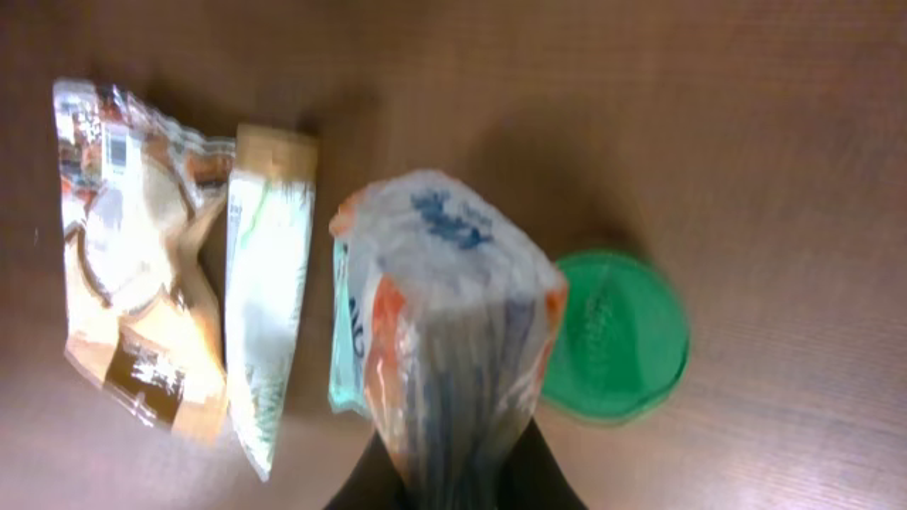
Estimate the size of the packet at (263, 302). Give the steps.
True size ≈ 20.7 cm
Edge pixels: (252, 464), (276, 131)
Size in the image = √((276 - 252)² + (464 - 131)²) = 334 px
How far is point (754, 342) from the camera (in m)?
0.232
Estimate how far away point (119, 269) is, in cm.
34.3
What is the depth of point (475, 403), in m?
0.065
